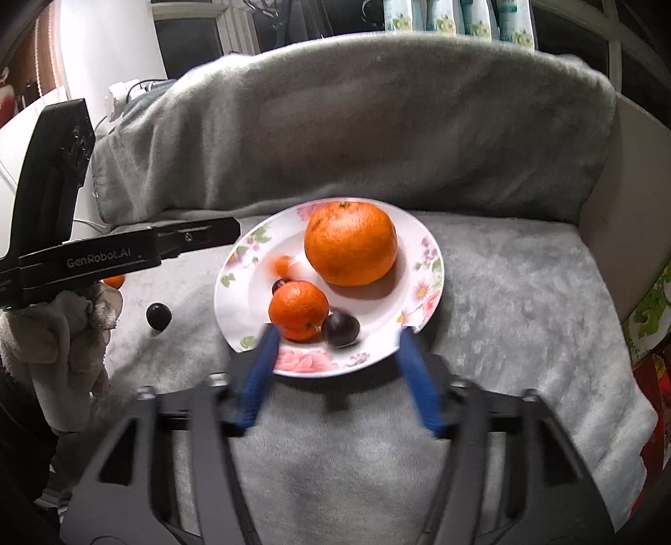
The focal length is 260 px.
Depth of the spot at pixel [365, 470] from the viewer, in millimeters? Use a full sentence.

The camera is separated from the spot at pixel [365, 470] by 109 mm.

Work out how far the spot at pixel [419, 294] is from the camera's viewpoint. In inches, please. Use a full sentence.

The spot at pixel [419, 294] is at a depth of 7 in.

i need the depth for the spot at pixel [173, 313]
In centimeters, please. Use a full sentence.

The depth of the spot at pixel [173, 313] is 22 cm.

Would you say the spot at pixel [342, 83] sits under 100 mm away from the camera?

No

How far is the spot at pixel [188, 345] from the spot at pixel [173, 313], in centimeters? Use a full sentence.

From the spot at pixel [188, 345] to the spot at pixel [173, 313] it is 5 cm.

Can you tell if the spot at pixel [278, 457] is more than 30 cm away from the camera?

No

